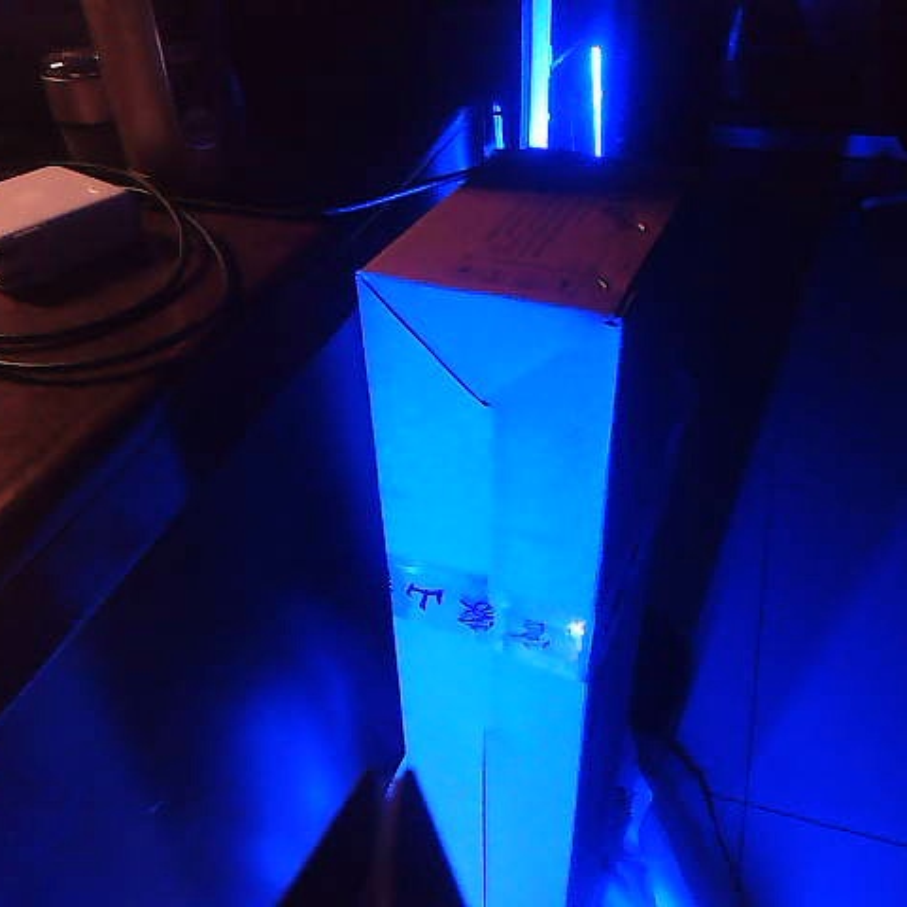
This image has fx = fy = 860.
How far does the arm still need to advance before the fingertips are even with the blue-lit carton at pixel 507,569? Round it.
10 inches.

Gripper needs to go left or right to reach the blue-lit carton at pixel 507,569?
Right.

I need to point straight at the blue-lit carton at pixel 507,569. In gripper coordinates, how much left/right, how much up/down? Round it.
Right 1 inch, down 7 inches.

